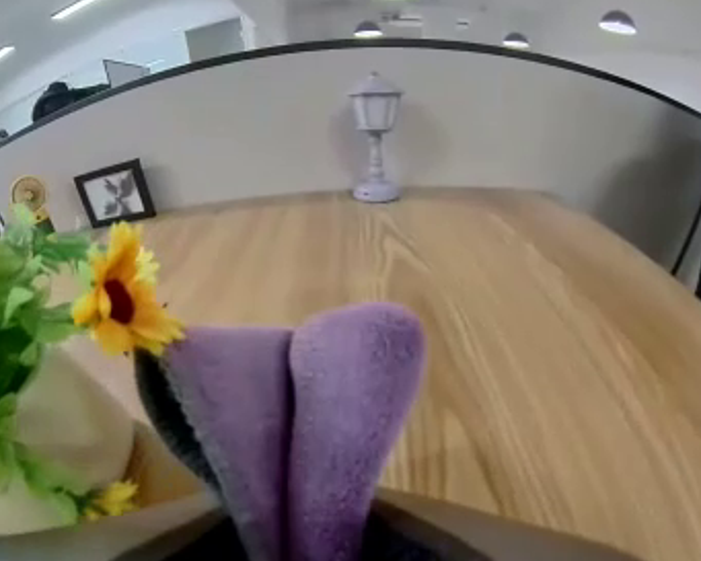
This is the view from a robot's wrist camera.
Question: Would point (541, 126) be farther from the viewpoint than point (570, 266)? Answer yes or no.
Answer: yes

Question: Is the distance from the camera to point (504, 352) greater than the distance to point (434, 471)? Answer yes or no.
Answer: yes

Question: I need the actual distance from point (85, 200) to point (541, 126), not the on-screen one. Answer in mm.
Answer: 874

Question: From where this photo was taken, how far away is point (313, 151) in mm?
Answer: 522

Question: please estimate depth for point (506, 208)
Answer in mm.
Answer: 472

Question: Give me the direct distance from point (313, 151) to point (506, 208). Answer in mm.
Answer: 327

